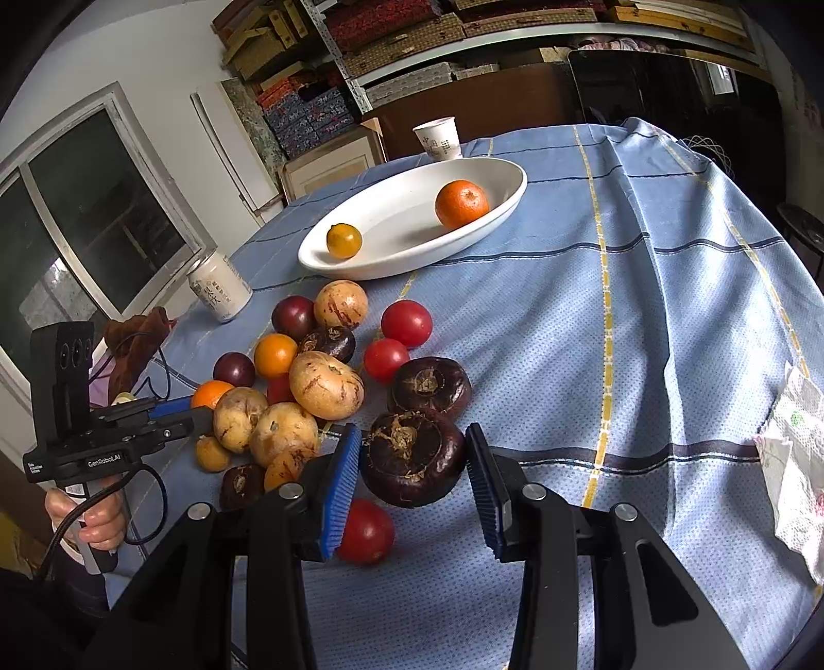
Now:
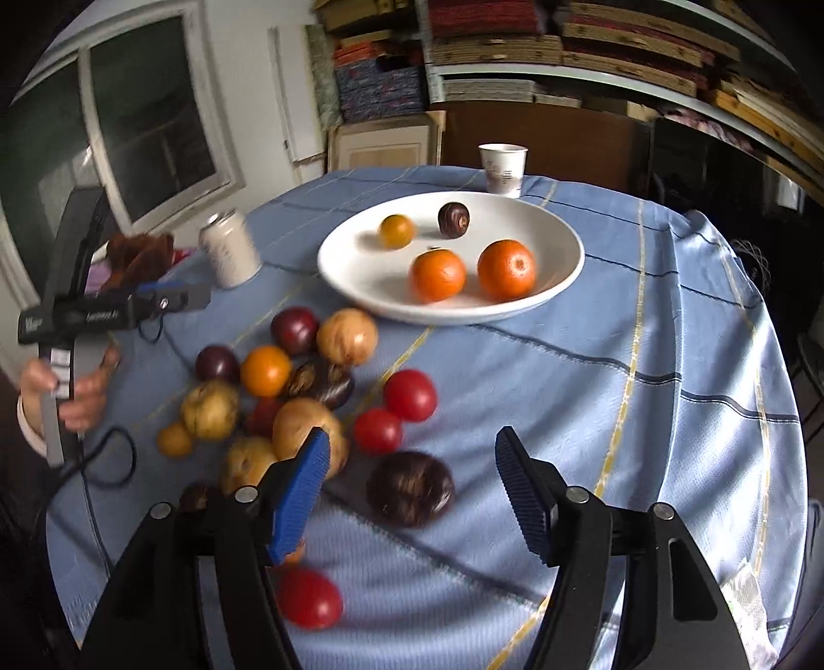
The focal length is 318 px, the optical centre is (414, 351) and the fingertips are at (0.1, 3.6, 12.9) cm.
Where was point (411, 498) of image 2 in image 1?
[428, 395]
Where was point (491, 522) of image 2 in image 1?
[515, 401]
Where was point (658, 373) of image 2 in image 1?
[627, 241]
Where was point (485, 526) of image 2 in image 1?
[511, 406]
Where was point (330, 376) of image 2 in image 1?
[332, 335]
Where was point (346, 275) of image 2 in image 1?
[326, 259]
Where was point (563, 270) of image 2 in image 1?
[511, 188]
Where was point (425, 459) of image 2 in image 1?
[432, 361]
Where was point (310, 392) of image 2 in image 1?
[316, 349]
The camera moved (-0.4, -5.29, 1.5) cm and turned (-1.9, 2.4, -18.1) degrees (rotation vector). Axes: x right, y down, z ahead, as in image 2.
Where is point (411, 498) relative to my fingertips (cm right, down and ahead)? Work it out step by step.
Same point in image 1: (428, 395)
Lens distortion: too large to triangulate
Estimated depth ≈ 13.9 cm
Right of the camera ≈ -0.1 cm
Down from the camera ≈ 7.0 cm
From the fingertips = (right, down, depth) - fingertips = (-0.1, 7.0, 13.9) - (0.1, 3.6, 12.9) = (-0.2, 3.4, 1.0) cm
Is that point where the fingertips would close? no
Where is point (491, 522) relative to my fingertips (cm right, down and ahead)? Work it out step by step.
Same point in image 1: (515, 401)
Lens distortion: too large to triangulate
Estimated depth ≈ 14.1 cm
Right of the camera ≈ 3.9 cm
Down from the camera ≈ 8.6 cm
From the fingertips = (right, down, depth) - fingertips = (3.9, 8.6, 14.1) - (0.1, 3.6, 12.9) = (3.8, 5.0, 1.2) cm
Is that point where the fingertips would close? no
